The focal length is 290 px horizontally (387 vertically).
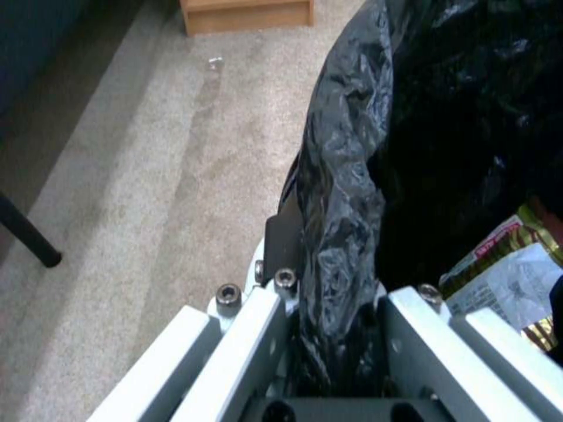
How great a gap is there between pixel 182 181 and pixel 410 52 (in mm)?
541

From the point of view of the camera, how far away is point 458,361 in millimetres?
64

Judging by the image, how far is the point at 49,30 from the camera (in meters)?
0.50

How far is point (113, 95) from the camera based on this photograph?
2.576 feet

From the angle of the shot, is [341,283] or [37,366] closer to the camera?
[341,283]

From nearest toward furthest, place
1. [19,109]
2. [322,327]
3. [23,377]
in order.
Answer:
[322,327]
[23,377]
[19,109]

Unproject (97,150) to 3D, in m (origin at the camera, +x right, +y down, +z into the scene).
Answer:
(-0.431, -0.105, 0.672)

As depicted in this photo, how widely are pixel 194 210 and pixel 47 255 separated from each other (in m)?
0.26

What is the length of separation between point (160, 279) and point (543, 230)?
0.49 metres

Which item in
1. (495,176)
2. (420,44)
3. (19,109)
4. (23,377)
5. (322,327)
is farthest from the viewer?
(19,109)

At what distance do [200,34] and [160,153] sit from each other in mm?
429

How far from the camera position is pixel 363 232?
8.4cm

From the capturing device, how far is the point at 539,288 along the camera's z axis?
19.2 cm

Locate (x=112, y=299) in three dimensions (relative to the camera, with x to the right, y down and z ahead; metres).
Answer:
(-0.280, 0.112, 0.475)

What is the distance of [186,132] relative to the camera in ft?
2.24

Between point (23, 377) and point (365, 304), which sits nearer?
point (365, 304)

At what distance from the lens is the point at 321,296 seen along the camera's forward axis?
0.264ft

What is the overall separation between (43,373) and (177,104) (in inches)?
20.08

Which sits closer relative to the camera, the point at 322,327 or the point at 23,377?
the point at 322,327

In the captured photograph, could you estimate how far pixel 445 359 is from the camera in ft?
0.21

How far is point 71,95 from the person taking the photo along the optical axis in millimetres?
799

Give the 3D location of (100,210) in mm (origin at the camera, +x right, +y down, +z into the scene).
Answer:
(-364, 0, 576)

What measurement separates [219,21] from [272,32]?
17.1cm
